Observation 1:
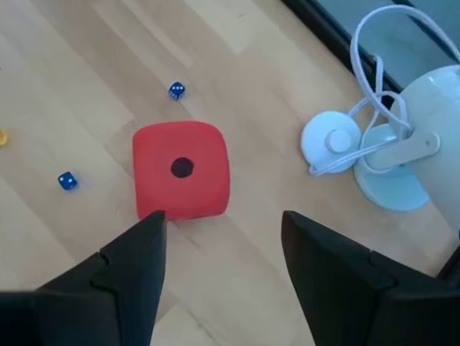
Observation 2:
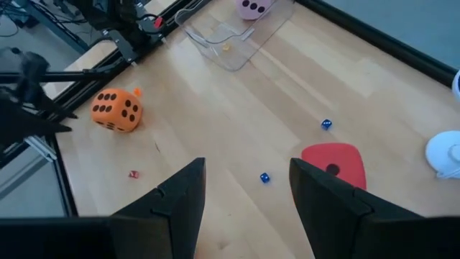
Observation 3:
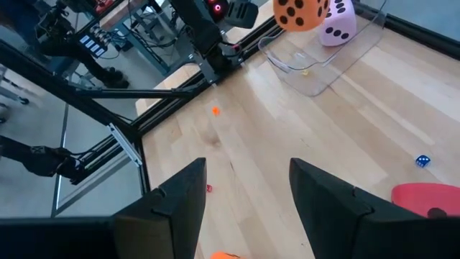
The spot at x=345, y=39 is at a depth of 56.5 centimetres.
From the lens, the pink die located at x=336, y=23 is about 53.3 centimetres away.
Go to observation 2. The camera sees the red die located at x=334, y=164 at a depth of 32.3 centimetres.
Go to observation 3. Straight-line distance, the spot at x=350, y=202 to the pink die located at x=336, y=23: 57.7 centimetres.
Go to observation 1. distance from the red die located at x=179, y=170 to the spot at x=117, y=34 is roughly 20.1 centimetres
